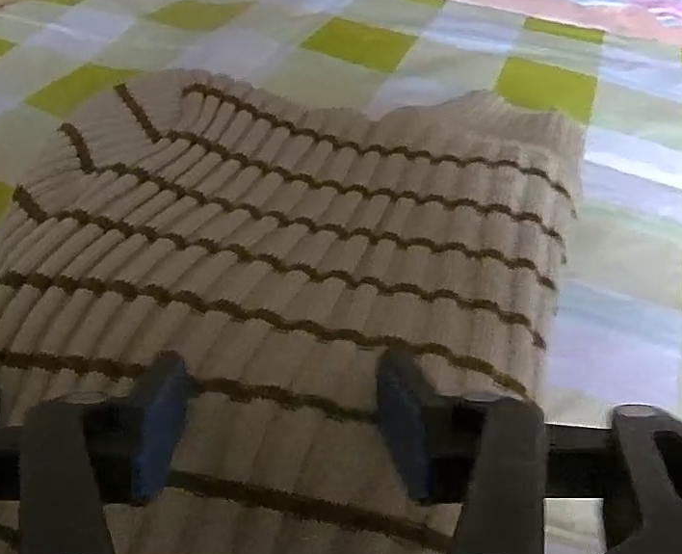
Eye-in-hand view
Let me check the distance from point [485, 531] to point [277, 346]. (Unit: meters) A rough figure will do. 0.13 meters
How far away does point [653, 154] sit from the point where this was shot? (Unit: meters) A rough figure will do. 0.35 meters
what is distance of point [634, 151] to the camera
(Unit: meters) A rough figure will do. 0.35 meters
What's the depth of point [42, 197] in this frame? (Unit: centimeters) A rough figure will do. 23 centimeters
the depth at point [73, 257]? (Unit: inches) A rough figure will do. 8 inches
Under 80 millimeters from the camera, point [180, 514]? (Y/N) N
